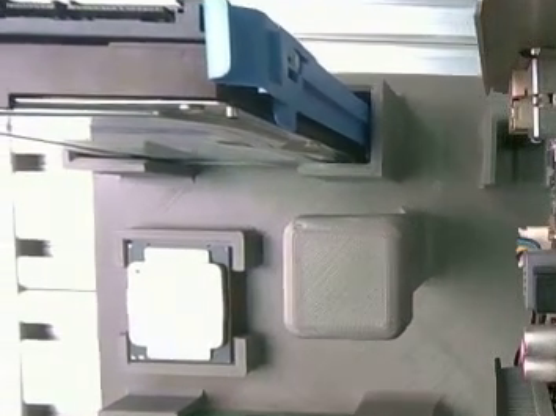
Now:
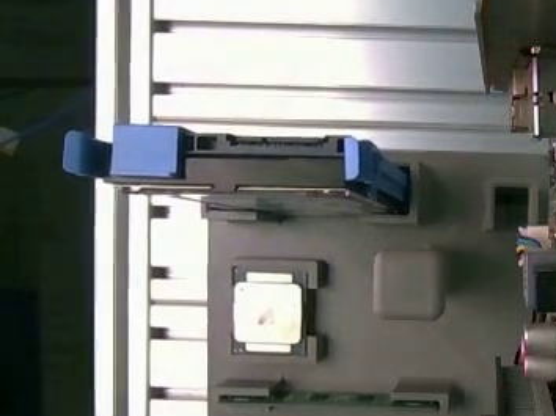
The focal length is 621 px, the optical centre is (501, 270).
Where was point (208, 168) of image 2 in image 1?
out of view
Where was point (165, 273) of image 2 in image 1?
[42, 249]
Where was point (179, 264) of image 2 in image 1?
[58, 236]
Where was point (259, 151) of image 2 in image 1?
[54, 29]
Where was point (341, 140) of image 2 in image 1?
[203, 4]
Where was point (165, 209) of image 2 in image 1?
[38, 159]
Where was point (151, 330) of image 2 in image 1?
[24, 327]
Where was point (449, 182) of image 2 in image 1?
[432, 119]
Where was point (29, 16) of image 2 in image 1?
out of view
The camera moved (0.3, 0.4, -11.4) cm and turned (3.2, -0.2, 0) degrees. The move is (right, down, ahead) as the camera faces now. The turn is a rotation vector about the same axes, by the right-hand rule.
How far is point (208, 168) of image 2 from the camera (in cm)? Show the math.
In image 1: out of view, so can't triangulate
Depth by eye ≈ 24.6 cm
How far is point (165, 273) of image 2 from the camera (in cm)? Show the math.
In image 1: (42, 249)
Lens distortion: too large to triangulate
Depth by eye ≈ 40.7 cm
